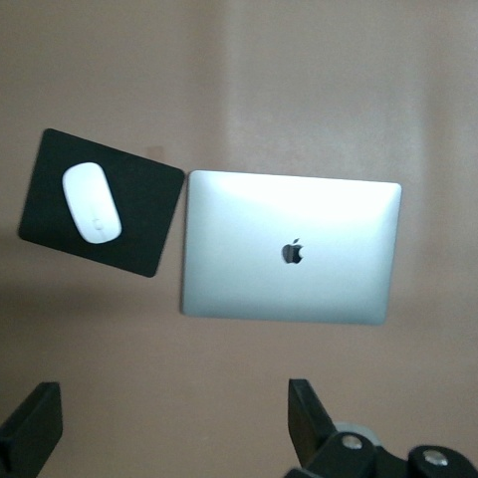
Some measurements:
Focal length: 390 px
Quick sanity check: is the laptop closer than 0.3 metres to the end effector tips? nope
